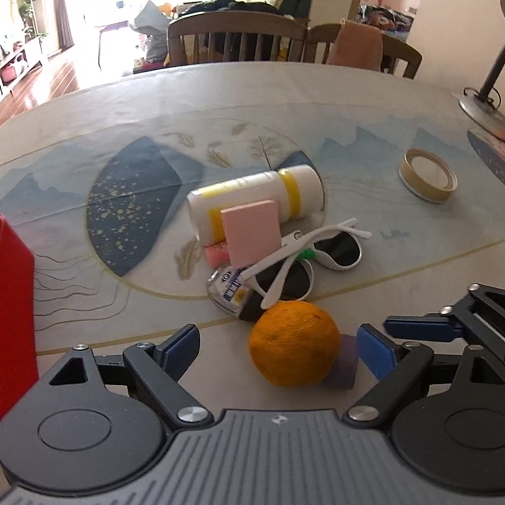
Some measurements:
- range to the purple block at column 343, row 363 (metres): 0.18
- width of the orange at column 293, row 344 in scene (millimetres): 52
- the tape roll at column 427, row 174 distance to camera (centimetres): 31
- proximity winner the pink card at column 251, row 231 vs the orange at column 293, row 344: orange
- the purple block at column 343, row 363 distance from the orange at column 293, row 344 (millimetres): 56
